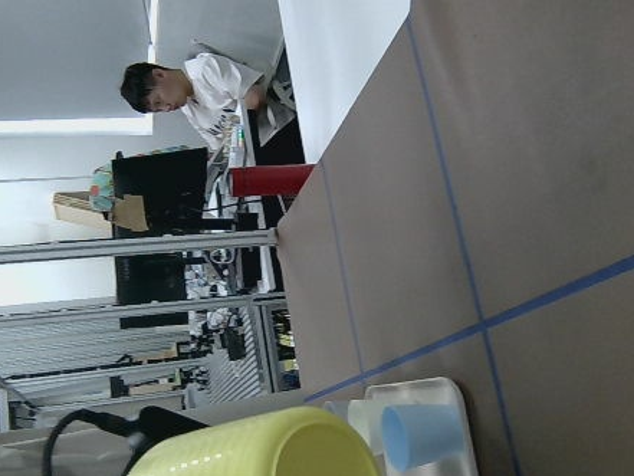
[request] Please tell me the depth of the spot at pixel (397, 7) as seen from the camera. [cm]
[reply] 111.0
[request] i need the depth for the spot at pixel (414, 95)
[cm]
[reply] 84.6
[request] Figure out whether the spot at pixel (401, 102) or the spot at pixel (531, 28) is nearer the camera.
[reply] spot at pixel (531, 28)
